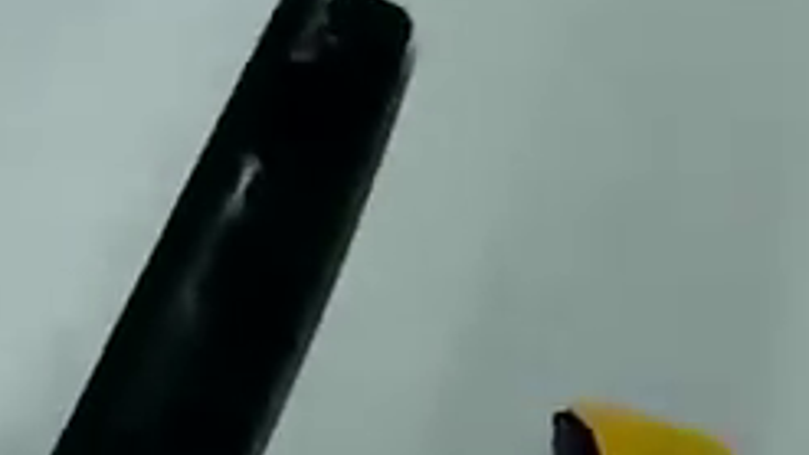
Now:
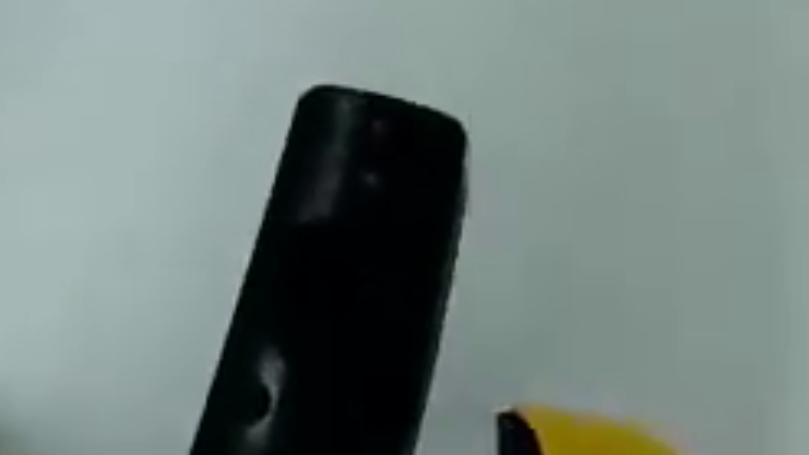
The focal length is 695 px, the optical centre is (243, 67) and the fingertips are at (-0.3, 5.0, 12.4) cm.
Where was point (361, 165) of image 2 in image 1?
[330, 28]
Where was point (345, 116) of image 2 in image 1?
out of view
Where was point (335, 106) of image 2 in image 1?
out of view
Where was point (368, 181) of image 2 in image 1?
[331, 41]
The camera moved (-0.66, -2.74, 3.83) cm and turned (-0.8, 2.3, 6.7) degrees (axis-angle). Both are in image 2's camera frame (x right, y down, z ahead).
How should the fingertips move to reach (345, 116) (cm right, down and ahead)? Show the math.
Same point in image 1: out of view, so can't triangulate
Estimated depth ≈ 14.3 cm
Right of the camera = (x - centre x) · depth / focal length = (345 - 243) · 14.3 / 695 = 2.1 cm
Down from the camera = (y - centre y) · depth / focal length = (116 - 67) · 14.3 / 695 = 1.0 cm
Offset = (right, down, depth) - fingertips = (2.1, 1.0, 14.3) - (-0.3, 5.0, 12.4) = (2.4, -4.0, 1.9) cm
Between the fingers? no
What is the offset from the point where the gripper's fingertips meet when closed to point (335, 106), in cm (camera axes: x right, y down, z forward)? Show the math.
Same point in image 1: out of view, so can't triangulate
Estimated depth ≈ 14.5 cm
Right of the camera = (x - centre x) · depth / focal length = (335 - 243) · 14.5 / 695 = 1.9 cm
Down from the camera = (y - centre y) · depth / focal length = (106 - 67) · 14.5 / 695 = 0.8 cm
Offset = (right, down, depth) - fingertips = (1.9, 0.8, 14.5) - (-0.3, 5.0, 12.4) = (2.2, -4.2, 2.1) cm
Between the fingers? no
